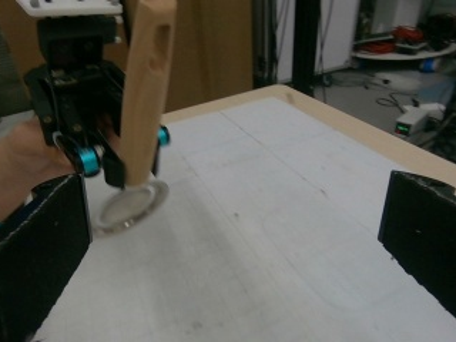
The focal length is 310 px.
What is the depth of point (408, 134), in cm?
154.0
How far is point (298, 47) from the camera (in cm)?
140.0
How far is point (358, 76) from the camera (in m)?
2.521
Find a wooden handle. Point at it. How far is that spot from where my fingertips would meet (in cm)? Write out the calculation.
Where the fingertips would meet: pixel (225, 188), depth ≈ 11.2 cm
Wooden handle: pixel (148, 57), depth ≈ 12.5 cm
Forward = object depth − fingertip depth = 12.5 − 11.2 = 1.3 cm
Right of the fingertips ≈ -3.0 cm
Down from the fingertips ≈ -5.2 cm
Total distance = √(forward² + right² + down²) = √(1.3² + (-3.0)² + (-5.2)²) = 6.1 cm
